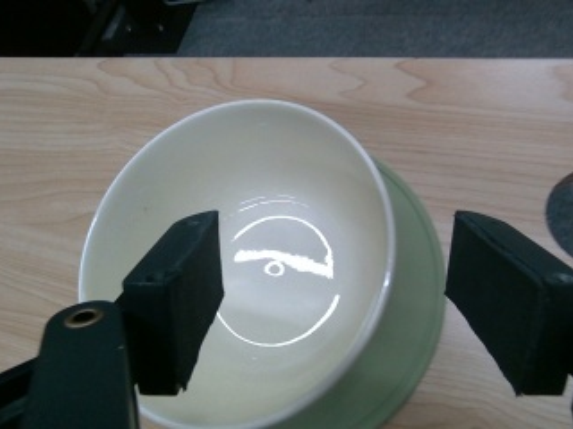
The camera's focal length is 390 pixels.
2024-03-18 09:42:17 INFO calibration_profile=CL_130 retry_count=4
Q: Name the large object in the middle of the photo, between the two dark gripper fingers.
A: It is a bowl.
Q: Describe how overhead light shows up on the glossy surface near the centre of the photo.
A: It shows up as bright white reflections, including curved streaks.
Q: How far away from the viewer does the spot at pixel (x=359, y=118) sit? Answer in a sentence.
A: The depth at the spot at pixel (x=359, y=118) is 22.0 cm.
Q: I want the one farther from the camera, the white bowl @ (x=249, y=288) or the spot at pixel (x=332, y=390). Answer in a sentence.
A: Measured from the camera, the farther of the white bowl @ (x=249, y=288) and the spot at pixel (x=332, y=390) is the white bowl @ (x=249, y=288).
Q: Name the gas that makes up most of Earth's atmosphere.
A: Nitrogen
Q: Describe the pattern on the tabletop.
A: The tabletop has a light brown wood-grain pattern.
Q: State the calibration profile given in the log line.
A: The calibration profile is CL_130.
